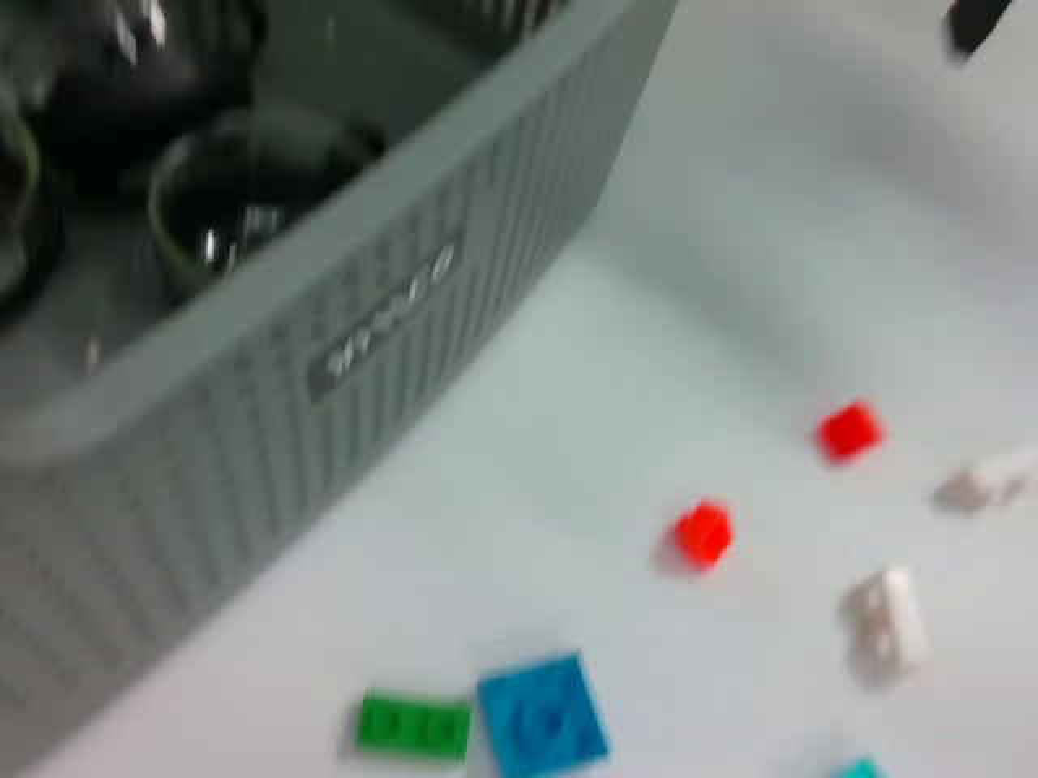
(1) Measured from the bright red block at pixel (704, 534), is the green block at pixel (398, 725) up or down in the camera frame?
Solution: Down.
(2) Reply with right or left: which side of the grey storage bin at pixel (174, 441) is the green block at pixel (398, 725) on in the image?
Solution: Right.
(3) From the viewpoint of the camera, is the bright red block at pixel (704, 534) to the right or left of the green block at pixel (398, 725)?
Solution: Right.
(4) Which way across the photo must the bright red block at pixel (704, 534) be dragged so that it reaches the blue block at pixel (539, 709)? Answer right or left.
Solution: Left.
